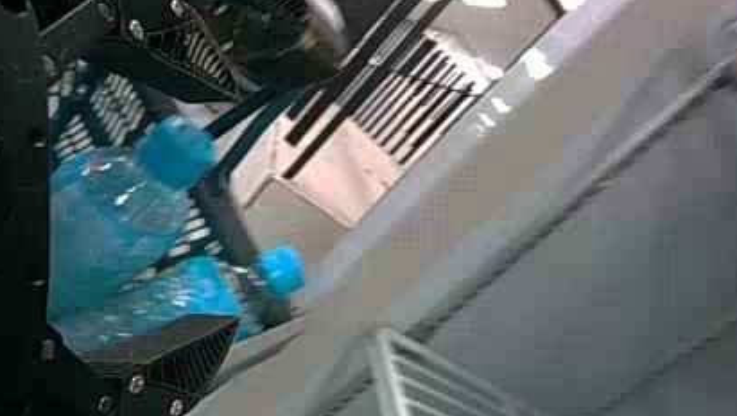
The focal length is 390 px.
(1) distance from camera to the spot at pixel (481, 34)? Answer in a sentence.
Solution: I'd say 378.2 cm.
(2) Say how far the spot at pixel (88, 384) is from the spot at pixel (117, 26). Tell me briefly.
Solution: Around 9.5 cm, point to point.
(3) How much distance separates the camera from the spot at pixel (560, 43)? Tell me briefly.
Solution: 23.0 cm from the camera.
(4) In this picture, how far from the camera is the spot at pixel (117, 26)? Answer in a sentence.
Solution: The spot at pixel (117, 26) sits about 11.1 cm away.
